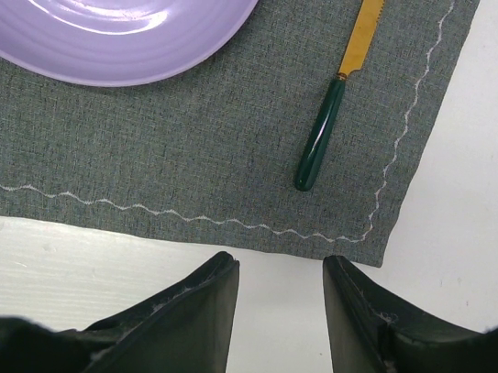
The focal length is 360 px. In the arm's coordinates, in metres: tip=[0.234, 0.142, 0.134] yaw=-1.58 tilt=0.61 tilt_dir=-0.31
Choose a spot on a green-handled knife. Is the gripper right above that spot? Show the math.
Green-handled knife: at (331, 107)
Going straight down, the gripper lands at: (247, 196)
Offset right in the image ≈ 0.059 m
Offset up in the image ≈ 0.063 m
Image right, in the arm's axes = (cos(yaw), sin(yaw)) = (cos(-1.58), sin(-1.58)) = (-0.009, -1.000)
Image up, in the arm's axes = (-sin(yaw), cos(yaw)) = (1.000, -0.009)
Move = offset right * image right + offset up * image up = 0.059 * (-0.009, -1.000) + 0.063 * (1.000, -0.009) = (0.062, -0.060) m
Target = tip + move = (0.234, 0.142) + (0.062, -0.060) = (0.296, 0.082) m
Distance to move = sqrt(0.062^2 + (-0.060)^2) = 0.086 m
Lined up (within 0.02 m)? 0.086 >= 0.02, so no
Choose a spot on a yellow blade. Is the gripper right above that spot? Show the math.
Yellow blade: at (346, 69)
Going straight down, the gripper lands at: (247, 196)
Offset right in the image ≈ 0.071 m
Offset up in the image ≈ 0.089 m
Image right, in the arm's axes = (cos(yaw), sin(yaw)) = (cos(-1.58), sin(-1.58)) = (-0.009, -1.000)
Image up, in the arm's axes = (-sin(yaw), cos(yaw)) = (1.000, -0.009)
Move = offset right * image right + offset up * image up = 0.071 * (-0.009, -1.000) + 0.089 * (1.000, -0.009) = (0.088, -0.072) m
Target = tip + move = (0.234, 0.142) + (0.088, -0.072) = (0.322, 0.070) m
Distance to move = sqrt(0.088^2 + (-0.072)^2) = 0.114 m
Lined up (within 0.02 m)? 0.114 >= 0.02, so no
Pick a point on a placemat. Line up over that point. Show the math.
Placemat: at (187, 158)
Going straight down, the gripper lands at: (247, 196)
Offset right in the image ≈ -0.040 m
Offset up in the image ≈ 0.029 m
Image right, in the arm's axes = (cos(yaw), sin(yaw)) = (cos(-1.58), sin(-1.58)) = (-0.009, -1.000)
Image up, in the arm's axes = (-sin(yaw), cos(yaw)) = (1.000, -0.009)
Move = offset right * image right + offset up * image up = -0.040 * (-0.009, -1.000) + 0.029 * (1.000, -0.009) = (0.029, 0.040) m
Target = tip + move = (0.234, 0.142) + (0.029, 0.040) = (0.263, 0.182) m
Distance to move = sqrt(0.029^2 + 0.040^2) = 0.049 m
Lined up already (within 0.02 m)? 0.049 >= 0.02, so no
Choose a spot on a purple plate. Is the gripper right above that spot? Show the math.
Purple plate: at (107, 43)
Going straight down, the gripper lands at: (247, 196)
Offset right in the image ≈ -0.082 m
Offset up in the image ≈ 0.098 m
Image right, in the arm's axes = (cos(yaw), sin(yaw)) = (cos(-1.58), sin(-1.58)) = (-0.009, -1.000)
Image up, in the arm's axes = (-sin(yaw), cos(yaw)) = (1.000, -0.009)
Move = offset right * image right + offset up * image up = -0.082 * (-0.009, -1.000) + 0.098 * (1.000, -0.009) = (0.099, 0.081) m
Target = tip + move = (0.234, 0.142) + (0.099, 0.081) = (0.333, 0.223) m
Distance to move = sqrt(0.099^2 + 0.081^2) = 0.128 m
Lined up (within 0.02 m)? 0.128 >= 0.02, so no
